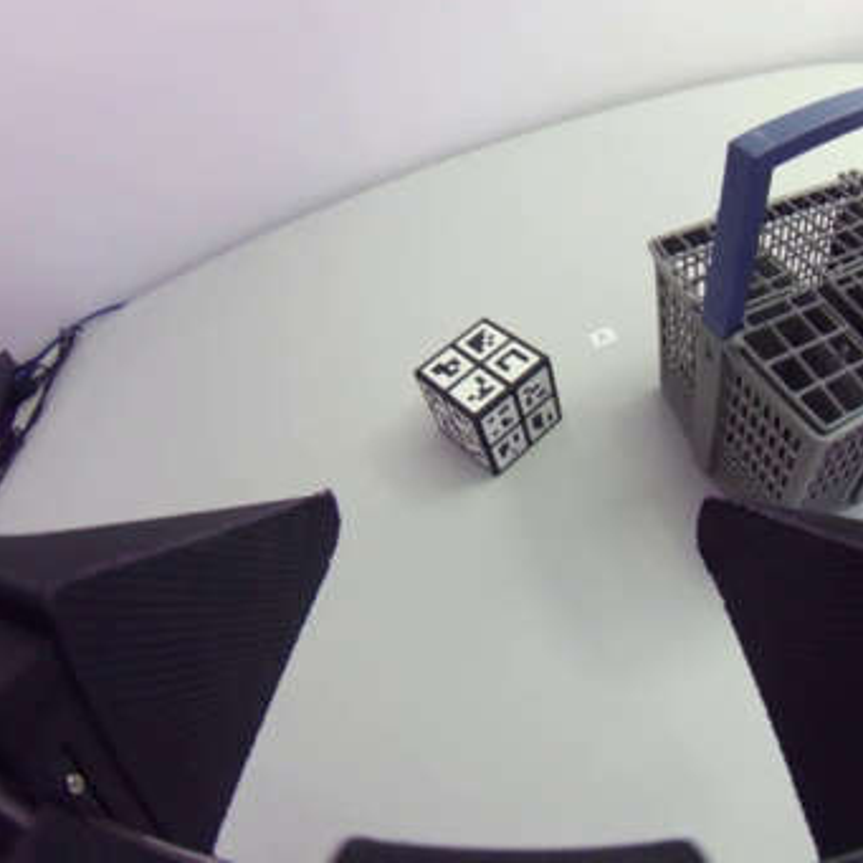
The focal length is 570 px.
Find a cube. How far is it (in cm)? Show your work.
Location: (487, 373)
Opposite edges: (451, 343), (535, 441)
Apparent size = sqrt((535 - 451)^2 + (441 - 343)^2) = 129 px
Real size ≈ 8.0 cm
Distance = focal length * real size / apparent size = 570 * 8.0 / 129 = 35.3 cm
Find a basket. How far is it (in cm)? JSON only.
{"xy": [854, 294], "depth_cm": 24.6}
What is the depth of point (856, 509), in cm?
28.8
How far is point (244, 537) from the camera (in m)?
0.070
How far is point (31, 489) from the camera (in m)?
0.427
